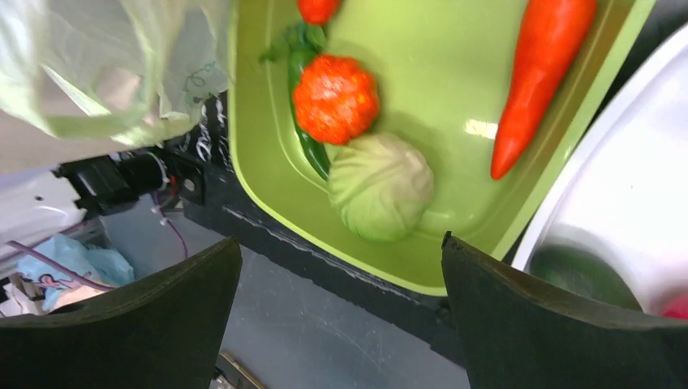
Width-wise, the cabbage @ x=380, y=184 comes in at 0.091 m.
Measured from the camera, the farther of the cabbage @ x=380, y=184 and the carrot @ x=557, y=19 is the cabbage.
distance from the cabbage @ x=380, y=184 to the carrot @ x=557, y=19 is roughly 0.163 m
